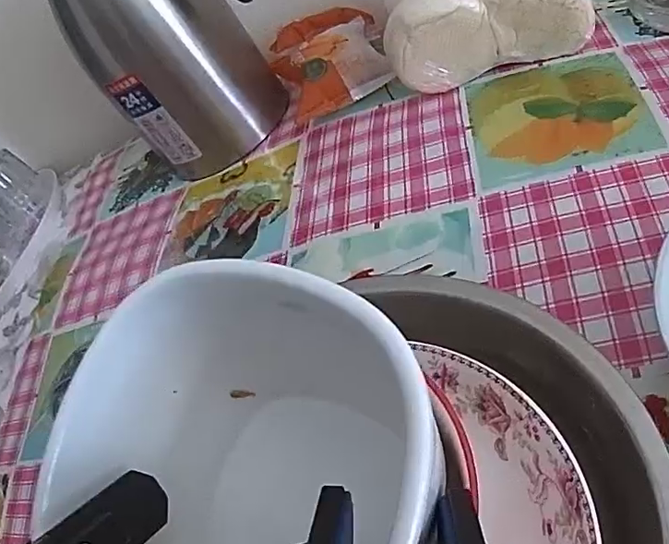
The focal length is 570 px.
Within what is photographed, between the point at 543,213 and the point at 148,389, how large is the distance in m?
0.219

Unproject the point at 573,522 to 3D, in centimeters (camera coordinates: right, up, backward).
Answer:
(7.1, -7.3, -14.6)

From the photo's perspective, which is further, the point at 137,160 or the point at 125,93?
the point at 137,160

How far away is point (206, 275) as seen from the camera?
0.148 meters

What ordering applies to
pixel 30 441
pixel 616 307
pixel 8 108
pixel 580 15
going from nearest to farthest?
pixel 616 307, pixel 580 15, pixel 30 441, pixel 8 108

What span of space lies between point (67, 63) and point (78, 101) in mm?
53

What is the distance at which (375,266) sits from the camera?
31.8 centimetres

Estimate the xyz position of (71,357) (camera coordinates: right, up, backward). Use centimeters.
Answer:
(-21.2, -6.2, -41.7)

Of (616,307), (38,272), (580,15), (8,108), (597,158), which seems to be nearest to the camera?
(616,307)

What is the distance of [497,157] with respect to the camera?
32.6 centimetres

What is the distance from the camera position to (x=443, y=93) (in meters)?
0.393

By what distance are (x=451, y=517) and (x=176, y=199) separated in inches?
16.77

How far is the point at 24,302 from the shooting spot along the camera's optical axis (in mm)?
525

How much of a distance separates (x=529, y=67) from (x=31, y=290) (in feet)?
1.654

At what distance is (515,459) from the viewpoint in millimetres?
178

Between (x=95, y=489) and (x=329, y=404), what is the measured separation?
75mm

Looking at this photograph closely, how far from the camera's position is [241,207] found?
417mm

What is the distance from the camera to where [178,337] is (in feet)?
0.526

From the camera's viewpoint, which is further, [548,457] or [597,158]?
[597,158]

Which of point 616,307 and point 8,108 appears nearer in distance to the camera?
point 616,307

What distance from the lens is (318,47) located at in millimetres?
428

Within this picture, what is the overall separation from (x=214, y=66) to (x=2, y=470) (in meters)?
0.361

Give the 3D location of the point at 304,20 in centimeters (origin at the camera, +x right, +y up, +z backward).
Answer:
(-2.9, 22.2, -46.5)
